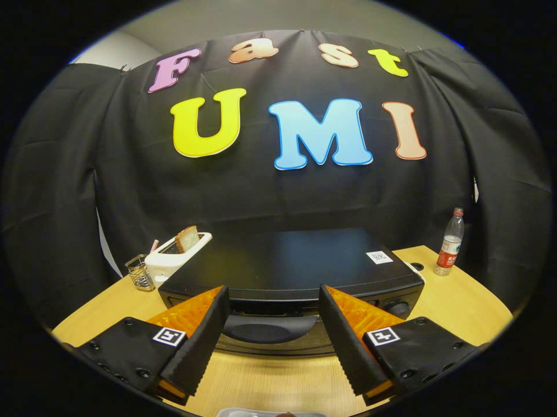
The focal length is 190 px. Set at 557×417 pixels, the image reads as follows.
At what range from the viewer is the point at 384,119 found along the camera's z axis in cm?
59.8

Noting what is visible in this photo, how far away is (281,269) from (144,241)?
2.472ft

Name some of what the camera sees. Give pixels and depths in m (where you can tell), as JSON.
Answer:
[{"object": "pale container", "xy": [270, 413]}, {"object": "small wire holder", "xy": [140, 272]}, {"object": "black toaster oven", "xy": [290, 266], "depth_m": 0.235}, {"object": "bread slice", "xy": [187, 238], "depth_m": 0.418}, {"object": "red label", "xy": [449, 243]}, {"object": "white pop-up toaster", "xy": [174, 258], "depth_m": 0.324}]

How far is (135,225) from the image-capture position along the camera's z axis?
0.671 metres

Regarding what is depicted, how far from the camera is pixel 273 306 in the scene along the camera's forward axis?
166 millimetres

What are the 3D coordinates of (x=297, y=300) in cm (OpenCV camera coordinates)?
(1.9, 10.2, 16.4)

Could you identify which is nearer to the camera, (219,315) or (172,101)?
(219,315)

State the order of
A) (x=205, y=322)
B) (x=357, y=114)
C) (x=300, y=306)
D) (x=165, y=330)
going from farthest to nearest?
(x=357, y=114) > (x=300, y=306) > (x=205, y=322) > (x=165, y=330)

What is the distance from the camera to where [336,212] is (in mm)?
651

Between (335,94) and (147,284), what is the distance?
983 millimetres

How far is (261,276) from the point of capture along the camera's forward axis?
215 millimetres

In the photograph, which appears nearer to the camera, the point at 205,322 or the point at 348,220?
the point at 205,322

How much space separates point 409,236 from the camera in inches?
25.49

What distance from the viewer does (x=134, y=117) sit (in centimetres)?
62.6

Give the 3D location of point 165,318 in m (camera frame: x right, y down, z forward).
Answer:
(-0.066, 0.073, 0.078)

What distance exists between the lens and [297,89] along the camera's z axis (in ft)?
1.990

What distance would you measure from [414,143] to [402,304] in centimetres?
75.0

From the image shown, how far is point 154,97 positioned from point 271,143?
0.693 meters
